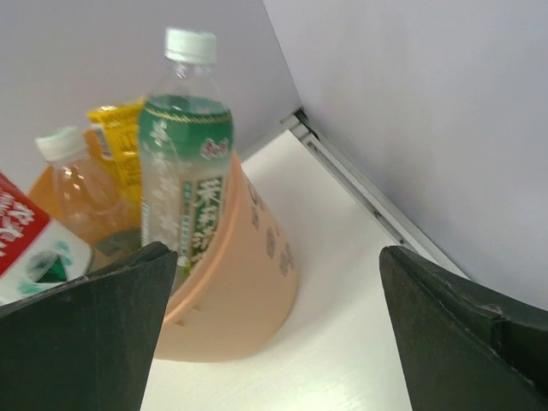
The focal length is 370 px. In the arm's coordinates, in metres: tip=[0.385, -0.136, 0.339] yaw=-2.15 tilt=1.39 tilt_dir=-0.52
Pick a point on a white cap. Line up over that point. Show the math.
White cap: at (190, 47)
Spot straight below the gripper: (370, 353)
Offset right in the image ≈ -0.049 m
Offset up in the image ≈ 0.127 m
Image right, in the arm's axes = (cos(yaw), sin(yaw)) = (cos(-2.15), sin(-2.15)) = (-0.547, -0.837)
Image up, in the arm's axes = (-sin(yaw), cos(yaw)) = (0.837, -0.547)
Move = offset right · image right + offset up · image up = -0.049 · (-0.547, -0.837) + 0.127 · (0.837, -0.547) = (0.133, -0.028) m
New position = tip + move = (0.385, -0.136) + (0.133, -0.028) = (0.518, -0.164) m
Distance to move = √(0.133² + (-0.028)²) = 0.136 m
Lined up before moving (within 0.02 m)? 0.136 ≥ 0.02, so no
